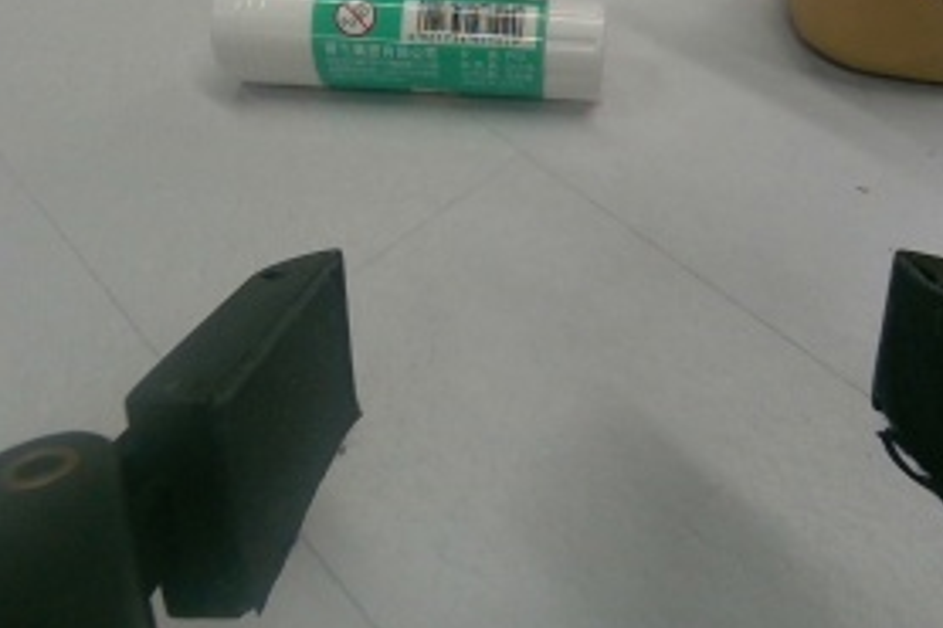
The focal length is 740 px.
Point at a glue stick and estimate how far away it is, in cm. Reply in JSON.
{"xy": [357, 39], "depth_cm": 17.8}
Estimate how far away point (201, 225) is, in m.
0.166
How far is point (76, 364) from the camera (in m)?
0.144
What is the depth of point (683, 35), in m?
0.216
